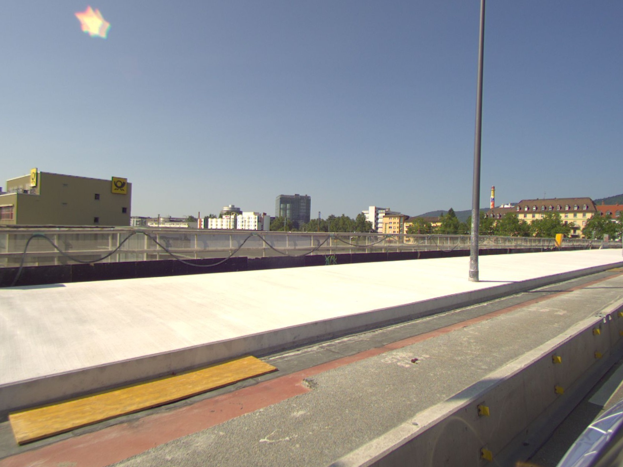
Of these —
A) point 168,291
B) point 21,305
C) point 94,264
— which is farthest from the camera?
point 94,264

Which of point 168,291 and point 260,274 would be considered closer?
point 168,291

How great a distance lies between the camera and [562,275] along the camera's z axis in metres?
14.5

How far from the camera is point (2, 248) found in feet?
25.7

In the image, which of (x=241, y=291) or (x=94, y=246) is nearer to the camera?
(x=241, y=291)

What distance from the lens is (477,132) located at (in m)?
11.1

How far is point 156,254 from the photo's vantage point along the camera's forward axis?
10203 millimetres

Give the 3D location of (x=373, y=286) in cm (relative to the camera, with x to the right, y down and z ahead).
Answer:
(142, 117, 933)

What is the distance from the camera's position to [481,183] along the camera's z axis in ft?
36.8

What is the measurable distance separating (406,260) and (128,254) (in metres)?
10.8

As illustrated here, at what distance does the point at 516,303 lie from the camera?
9.40m

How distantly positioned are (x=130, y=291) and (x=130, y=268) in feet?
8.16

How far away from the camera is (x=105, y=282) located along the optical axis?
327 inches

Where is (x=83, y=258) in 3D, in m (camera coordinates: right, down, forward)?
(-5.34, 0.56, 8.96)

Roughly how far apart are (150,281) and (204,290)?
5.19 ft

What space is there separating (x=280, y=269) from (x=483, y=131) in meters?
6.70

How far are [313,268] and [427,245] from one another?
9.35 metres

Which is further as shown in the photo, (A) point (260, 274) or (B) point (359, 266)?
(B) point (359, 266)

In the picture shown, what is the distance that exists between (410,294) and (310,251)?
20.0 ft

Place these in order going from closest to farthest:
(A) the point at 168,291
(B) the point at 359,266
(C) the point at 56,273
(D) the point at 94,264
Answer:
(A) the point at 168,291 → (C) the point at 56,273 → (D) the point at 94,264 → (B) the point at 359,266

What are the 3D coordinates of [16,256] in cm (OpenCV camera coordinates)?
(-627, 48, 803)

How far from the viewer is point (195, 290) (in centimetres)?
786

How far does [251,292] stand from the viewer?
25.8 feet
